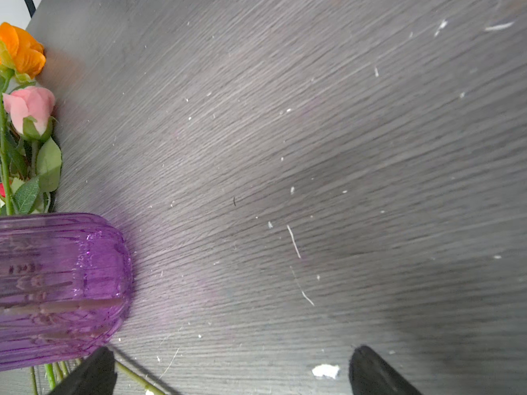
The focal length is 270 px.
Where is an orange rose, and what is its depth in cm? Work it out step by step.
Location: (21, 54)
Opposite edges: (4, 65), (23, 29)
Size in the image = sqrt((23 - 4)**2 + (65 - 29)**2) = 41 px
Real size ~ 5.5 cm
Distance = focal length * real size / size in the image = 270 * 5.5 / 41 = 36.2 cm
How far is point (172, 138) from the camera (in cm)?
20.4
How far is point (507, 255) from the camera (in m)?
0.09
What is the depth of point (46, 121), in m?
0.33
